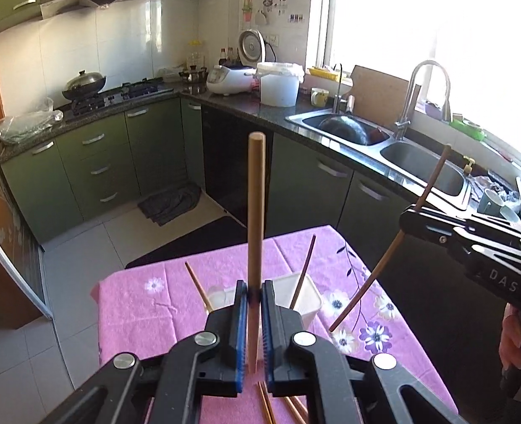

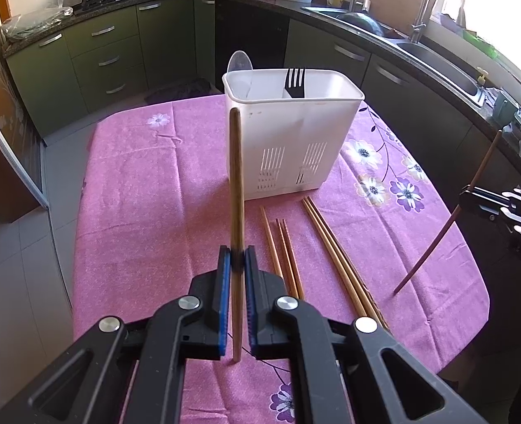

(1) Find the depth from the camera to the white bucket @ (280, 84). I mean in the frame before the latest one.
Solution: about 1.17 m
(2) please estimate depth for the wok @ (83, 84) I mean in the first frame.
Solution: about 1.18 m
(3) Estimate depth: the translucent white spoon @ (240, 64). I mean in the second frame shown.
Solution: about 0.22 m
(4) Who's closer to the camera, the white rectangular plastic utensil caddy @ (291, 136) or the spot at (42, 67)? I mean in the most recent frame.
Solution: the white rectangular plastic utensil caddy @ (291, 136)
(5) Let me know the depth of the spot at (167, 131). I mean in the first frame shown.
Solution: about 1.65 m
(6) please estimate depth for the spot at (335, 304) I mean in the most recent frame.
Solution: about 0.27 m
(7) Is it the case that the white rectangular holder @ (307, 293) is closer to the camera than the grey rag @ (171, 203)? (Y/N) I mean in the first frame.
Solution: Y
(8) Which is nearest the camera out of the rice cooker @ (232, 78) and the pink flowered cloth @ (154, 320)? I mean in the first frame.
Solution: the pink flowered cloth
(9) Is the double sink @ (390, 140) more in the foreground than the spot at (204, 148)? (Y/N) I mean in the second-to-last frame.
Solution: Y
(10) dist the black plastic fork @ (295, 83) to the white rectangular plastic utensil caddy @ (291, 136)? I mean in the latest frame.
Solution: about 0.07 m
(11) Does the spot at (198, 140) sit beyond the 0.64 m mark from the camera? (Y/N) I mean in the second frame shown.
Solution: N
